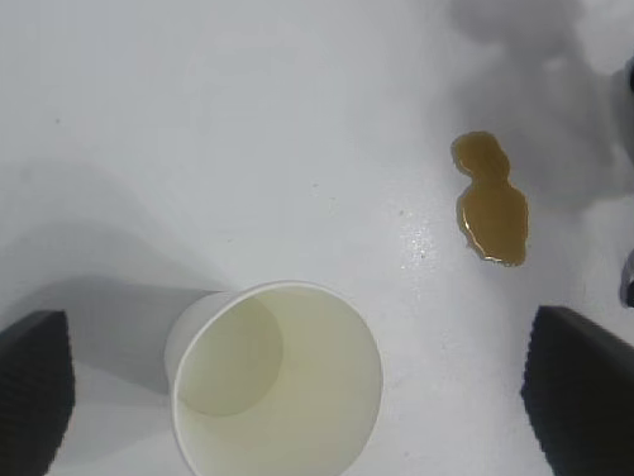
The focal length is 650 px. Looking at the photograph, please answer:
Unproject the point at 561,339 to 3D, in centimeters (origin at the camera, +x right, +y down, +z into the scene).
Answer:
(4.1, 1.7, 11.1)

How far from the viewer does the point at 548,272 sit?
33.6cm

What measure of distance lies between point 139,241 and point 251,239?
0.151 ft

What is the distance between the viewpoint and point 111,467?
254 mm

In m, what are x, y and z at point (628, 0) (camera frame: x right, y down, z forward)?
(0.171, -0.131, 0.358)

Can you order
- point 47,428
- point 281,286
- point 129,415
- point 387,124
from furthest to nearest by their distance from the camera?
point 387,124 > point 129,415 > point 281,286 > point 47,428

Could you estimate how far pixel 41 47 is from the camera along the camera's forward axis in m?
0.246

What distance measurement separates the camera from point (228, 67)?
27.4 cm

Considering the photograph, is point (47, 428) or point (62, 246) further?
point (62, 246)

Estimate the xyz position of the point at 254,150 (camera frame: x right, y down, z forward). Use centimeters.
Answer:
(-2.7, -3.8, 27.8)

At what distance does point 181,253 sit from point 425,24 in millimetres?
161

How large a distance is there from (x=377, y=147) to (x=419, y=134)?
0.078 ft

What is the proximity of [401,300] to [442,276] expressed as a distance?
0.025 m

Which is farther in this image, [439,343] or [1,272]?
[439,343]

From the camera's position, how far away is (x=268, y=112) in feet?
0.923

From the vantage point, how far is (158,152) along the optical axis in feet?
0.860

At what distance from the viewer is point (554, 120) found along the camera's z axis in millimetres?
340

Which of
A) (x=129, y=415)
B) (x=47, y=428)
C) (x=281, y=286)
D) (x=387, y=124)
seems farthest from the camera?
(x=387, y=124)

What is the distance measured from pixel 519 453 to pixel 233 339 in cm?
15.8

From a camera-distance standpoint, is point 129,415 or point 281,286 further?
point 129,415

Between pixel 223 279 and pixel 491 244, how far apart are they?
0.433 ft

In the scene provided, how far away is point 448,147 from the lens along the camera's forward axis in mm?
316

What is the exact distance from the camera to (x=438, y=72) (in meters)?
0.315
